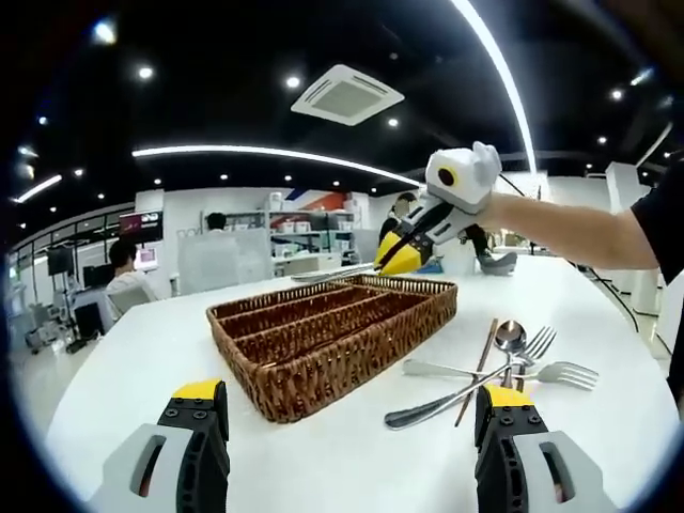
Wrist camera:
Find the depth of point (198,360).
Estimated at 22.0 centimetres.
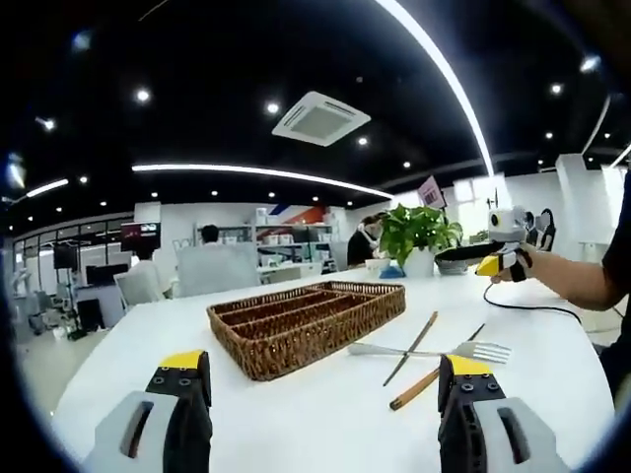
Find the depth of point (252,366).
Estimated at 20.0 centimetres.
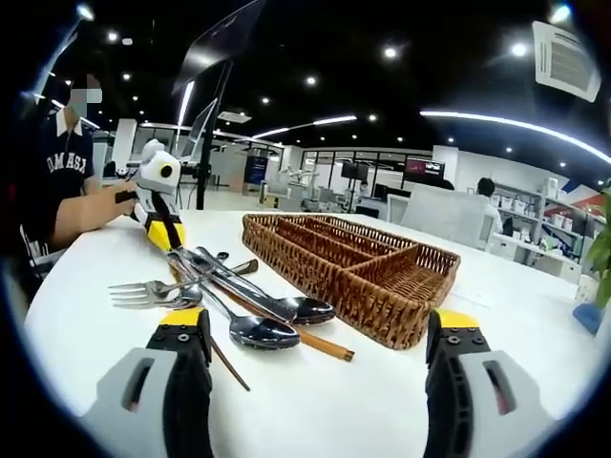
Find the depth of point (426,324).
Estimated at 14.7 centimetres.
